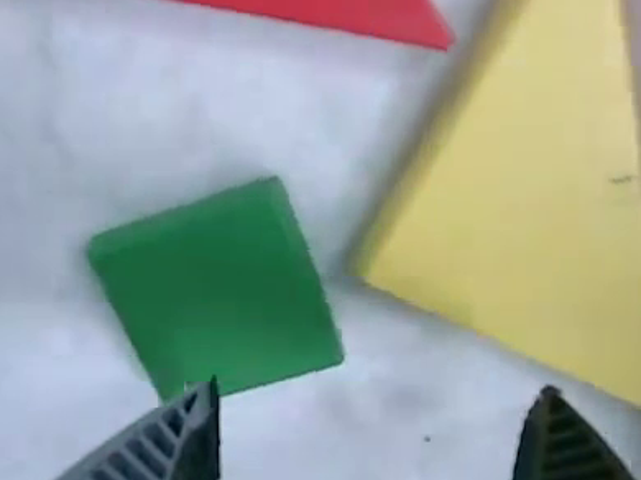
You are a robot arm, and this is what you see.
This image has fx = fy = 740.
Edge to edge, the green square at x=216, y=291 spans 4cm.
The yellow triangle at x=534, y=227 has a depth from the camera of 12cm.
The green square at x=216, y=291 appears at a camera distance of 13cm.
